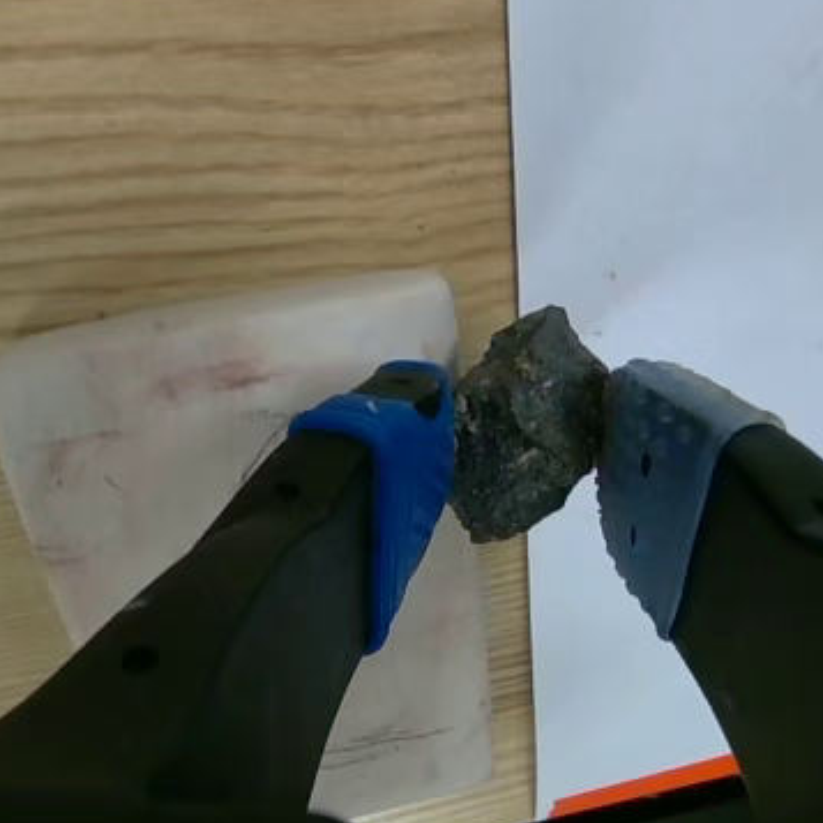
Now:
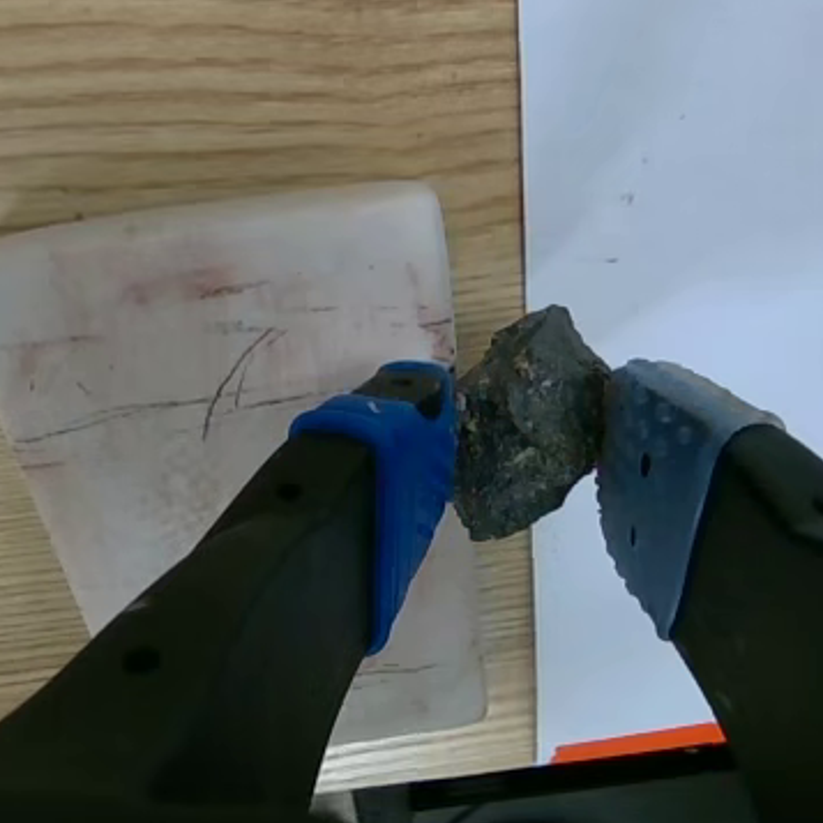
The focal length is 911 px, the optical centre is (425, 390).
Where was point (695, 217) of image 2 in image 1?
[669, 290]
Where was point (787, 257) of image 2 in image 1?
[751, 321]
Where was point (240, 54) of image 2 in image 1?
[256, 158]
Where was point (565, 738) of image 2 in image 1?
[563, 792]
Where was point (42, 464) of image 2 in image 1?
[66, 560]
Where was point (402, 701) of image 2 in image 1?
[414, 768]
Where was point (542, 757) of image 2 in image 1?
[541, 812]
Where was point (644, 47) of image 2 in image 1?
[621, 141]
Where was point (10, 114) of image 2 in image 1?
[32, 221]
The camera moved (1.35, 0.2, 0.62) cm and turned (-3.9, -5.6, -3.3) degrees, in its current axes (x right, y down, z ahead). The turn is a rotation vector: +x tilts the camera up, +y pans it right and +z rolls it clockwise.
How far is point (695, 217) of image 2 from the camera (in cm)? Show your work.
In image 1: (669, 290)
Lens distortion: small
Without the rotation = (669, 290) rotated by (3.9, 5.6, 3.3) degrees = (778, 240)
Shift in x = 778 - 695 = 83 px
Pixels from centre = 778 - 425 = 353 px
Depth = (focal length × move right - pixels from centre × move ahead) / shift = (911 × 1.35 - 353 × 0.62) / 83 = (1229.85 - 218.86) / 83 = 1010.99 / 83 = 12.2 cm
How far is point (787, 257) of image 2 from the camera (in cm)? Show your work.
In image 1: (751, 321)
Lens distortion: small
Without the rotation = (751, 321) rotated by (3.9, 5.6, 3.3) degrees = (864, 277)
Shift in x = 864 - 787 = 77 px
Pixels from centre = 864 - 425 = 439 px
Depth = (focal length × move right - pixels from centre × move ahead) / shift = (911 × 1.35 - 439 × 0.62) / 77 = (1229.85 - 272.18) / 77 = 957.67 / 77 = 12.4 cm
